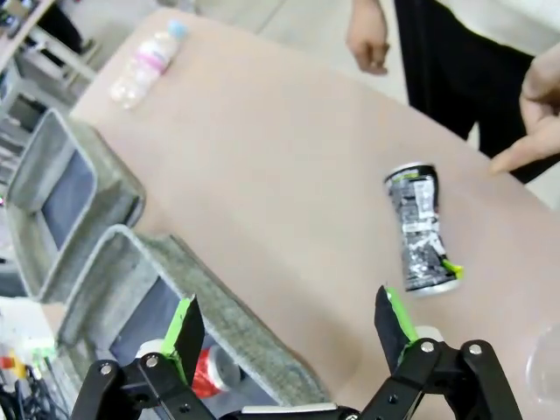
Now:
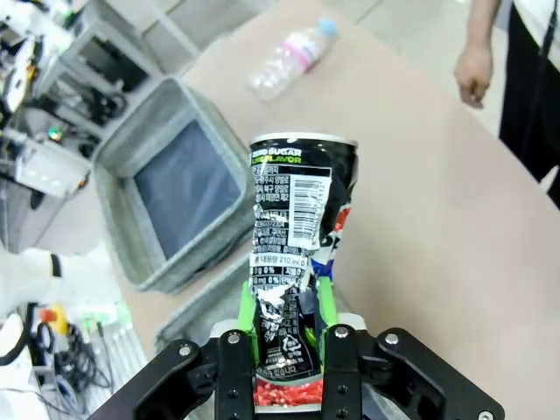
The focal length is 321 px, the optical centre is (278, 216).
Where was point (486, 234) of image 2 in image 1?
[429, 145]
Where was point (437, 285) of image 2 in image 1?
[392, 213]
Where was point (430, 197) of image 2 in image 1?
[357, 133]
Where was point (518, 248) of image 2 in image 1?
[470, 145]
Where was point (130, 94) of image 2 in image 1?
hidden
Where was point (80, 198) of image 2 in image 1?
hidden
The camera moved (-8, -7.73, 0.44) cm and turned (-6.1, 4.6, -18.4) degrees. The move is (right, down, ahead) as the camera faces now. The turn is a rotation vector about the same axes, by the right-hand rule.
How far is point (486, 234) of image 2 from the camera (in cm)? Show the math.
In image 1: (429, 145)
Lens distortion: too large to triangulate
Depth by eye ≈ 30.7 cm
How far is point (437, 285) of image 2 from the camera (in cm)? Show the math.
In image 1: (392, 213)
Lens distortion: too large to triangulate
Depth by eye ≈ 30.7 cm
